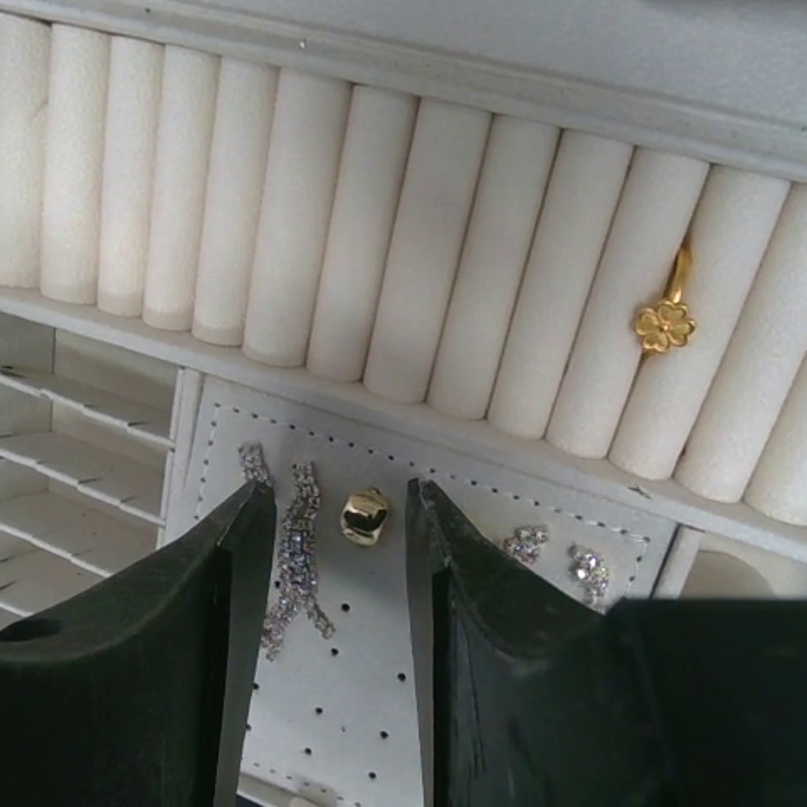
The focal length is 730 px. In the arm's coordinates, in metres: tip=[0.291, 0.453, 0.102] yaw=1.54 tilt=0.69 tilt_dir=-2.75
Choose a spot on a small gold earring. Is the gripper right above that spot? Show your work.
Small gold earring: pixel (369, 508)
Going straight down, the gripper lands at: (345, 486)
Error right in the image ≈ 0.005 m
Error up in the image ≈ -0.004 m
Image right, in the arm's axes = (cos(yaw), sin(yaw)) = (cos(1.54), sin(1.54)) = (0.031, 1.000)
Image up, in the arm's axes = (-sin(yaw), cos(yaw)) = (-1.000, 0.031)
Move = error right × image right + error up × image up = 0.005 × (0.031, 1.000) + (-0.004) × (-1.000, 0.031) = (0.004, 0.005) m
New position = tip + move = (0.291, 0.453) + (0.004, 0.005) = (0.295, 0.458) m
Length of the move = √(0.004² + 0.005²) = 0.006 m
Lined up (within 0.02 m)? 0.006 < 0.02, so yes
